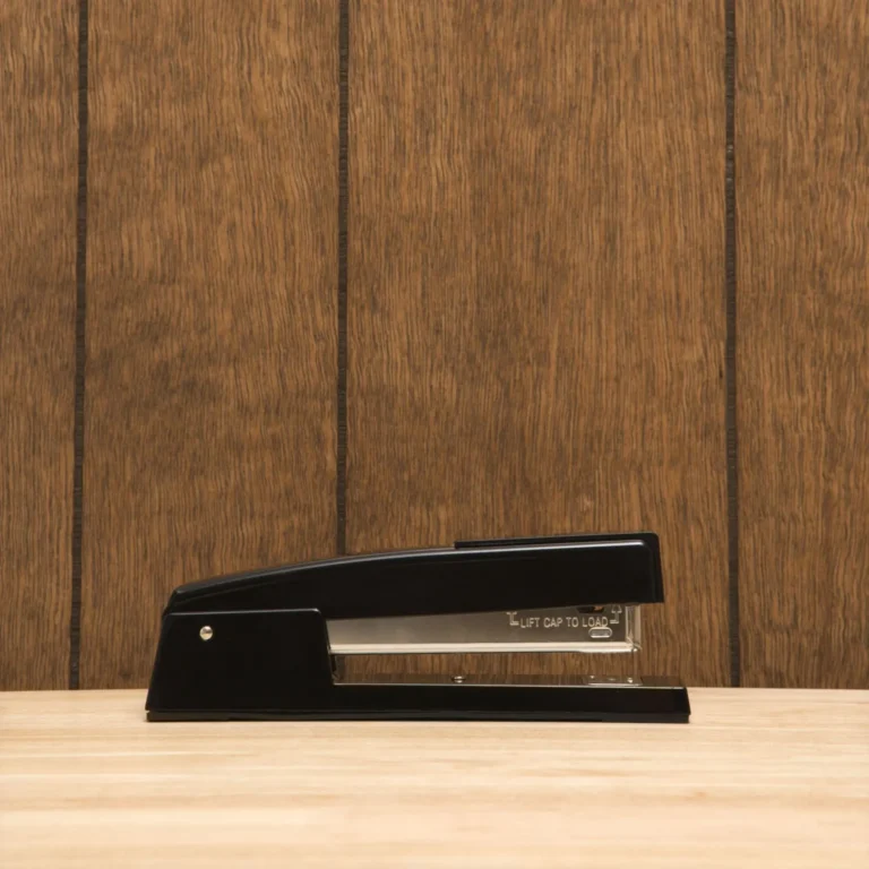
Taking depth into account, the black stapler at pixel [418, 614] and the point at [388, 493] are 10.7 centimeters apart.
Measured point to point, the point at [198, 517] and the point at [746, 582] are 23.7 centimeters apart.
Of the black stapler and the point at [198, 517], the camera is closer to the black stapler.
